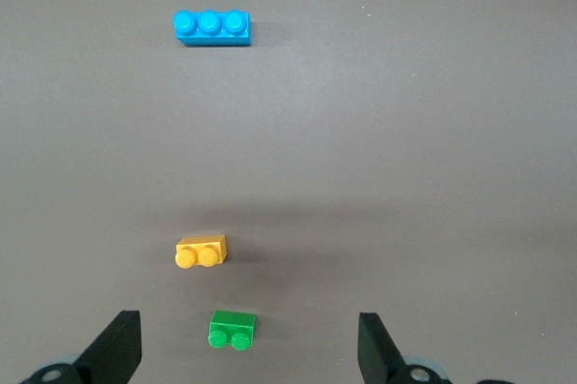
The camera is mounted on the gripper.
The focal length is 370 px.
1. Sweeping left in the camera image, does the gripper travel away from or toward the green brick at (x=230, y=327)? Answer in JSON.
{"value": "toward"}
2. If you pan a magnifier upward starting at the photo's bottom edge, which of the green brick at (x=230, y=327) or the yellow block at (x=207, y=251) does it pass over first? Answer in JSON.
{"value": "the green brick"}
